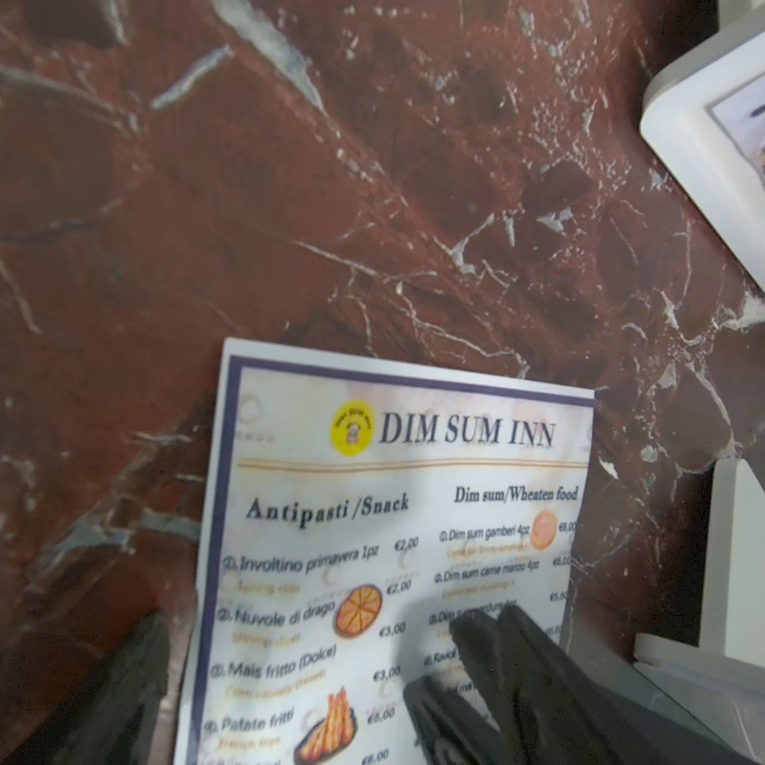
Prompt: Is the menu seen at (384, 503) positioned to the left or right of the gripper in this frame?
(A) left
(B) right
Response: B

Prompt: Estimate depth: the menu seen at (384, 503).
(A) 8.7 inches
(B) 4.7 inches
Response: B

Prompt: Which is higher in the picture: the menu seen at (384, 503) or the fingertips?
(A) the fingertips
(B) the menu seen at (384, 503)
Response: B

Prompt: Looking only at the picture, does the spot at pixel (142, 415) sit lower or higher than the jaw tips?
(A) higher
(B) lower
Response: A

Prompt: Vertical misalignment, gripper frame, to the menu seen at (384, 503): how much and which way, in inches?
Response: 0.2 inches up.

